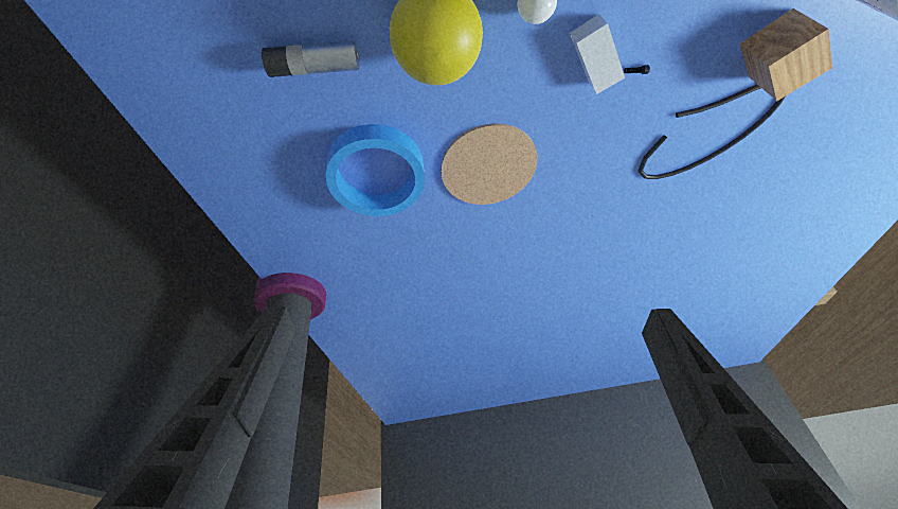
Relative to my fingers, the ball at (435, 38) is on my left.
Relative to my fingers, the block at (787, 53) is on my right.
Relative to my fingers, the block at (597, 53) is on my right.
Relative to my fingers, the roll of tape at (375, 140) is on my left.
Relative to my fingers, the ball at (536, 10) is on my right.
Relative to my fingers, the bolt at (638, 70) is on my right.
